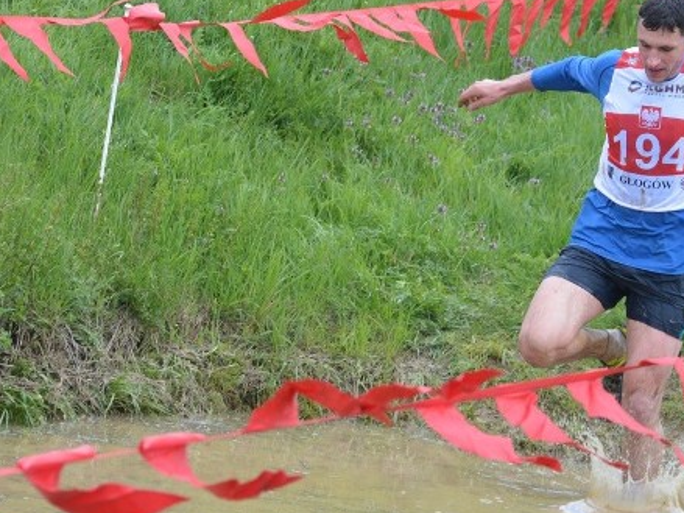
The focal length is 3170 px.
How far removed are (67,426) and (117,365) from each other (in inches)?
34.3

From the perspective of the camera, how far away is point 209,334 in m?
15.5

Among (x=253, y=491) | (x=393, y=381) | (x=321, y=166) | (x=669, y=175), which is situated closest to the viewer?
(x=253, y=491)

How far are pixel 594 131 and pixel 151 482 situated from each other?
27.1 feet

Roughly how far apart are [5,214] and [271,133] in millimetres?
4335

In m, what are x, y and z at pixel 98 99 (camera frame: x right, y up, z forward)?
(-1.35, 0.87, 17.59)

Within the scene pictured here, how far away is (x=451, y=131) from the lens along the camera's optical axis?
2015cm

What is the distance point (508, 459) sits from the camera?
702cm

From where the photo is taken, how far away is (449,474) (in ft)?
46.5

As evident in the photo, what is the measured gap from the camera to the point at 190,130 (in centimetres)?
1800

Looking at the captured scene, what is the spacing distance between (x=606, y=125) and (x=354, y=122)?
6.33 meters

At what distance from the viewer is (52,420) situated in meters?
14.0

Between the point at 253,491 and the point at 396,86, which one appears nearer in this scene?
the point at 253,491

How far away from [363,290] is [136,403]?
263 cm

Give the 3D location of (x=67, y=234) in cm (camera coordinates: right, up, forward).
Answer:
(-133, 11, 1533)

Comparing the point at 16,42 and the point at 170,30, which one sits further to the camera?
the point at 16,42

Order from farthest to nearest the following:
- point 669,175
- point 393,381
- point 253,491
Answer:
point 393,381, point 669,175, point 253,491

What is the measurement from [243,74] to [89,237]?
418cm

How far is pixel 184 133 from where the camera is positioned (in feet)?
58.6

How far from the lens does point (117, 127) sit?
1746cm

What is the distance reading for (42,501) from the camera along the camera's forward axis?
39.0ft

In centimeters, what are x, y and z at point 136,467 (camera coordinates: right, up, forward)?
(-86, -88, 1321)

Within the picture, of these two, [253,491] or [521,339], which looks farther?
[521,339]
